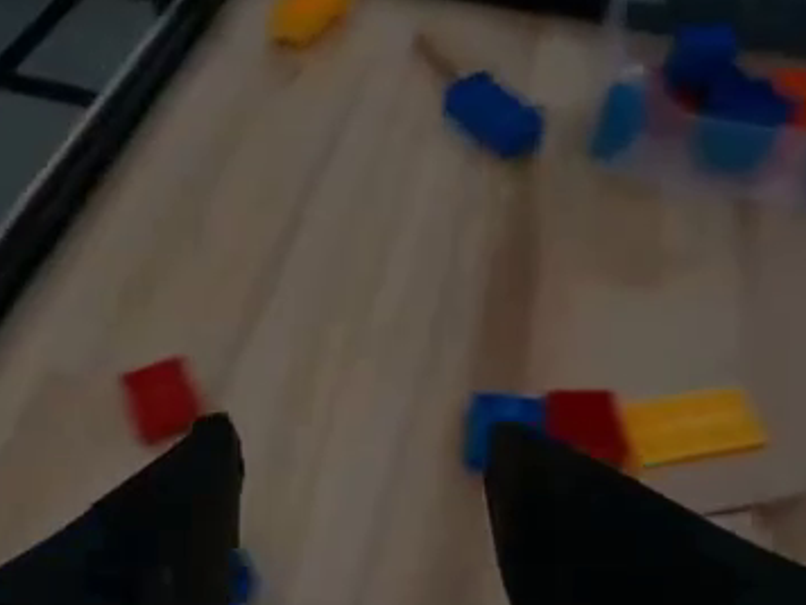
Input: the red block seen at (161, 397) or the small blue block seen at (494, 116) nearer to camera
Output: the red block
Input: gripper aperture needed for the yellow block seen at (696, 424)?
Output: about 3.0 cm
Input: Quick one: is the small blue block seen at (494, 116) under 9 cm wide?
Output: yes
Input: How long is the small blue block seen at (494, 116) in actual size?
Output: about 7.3 cm
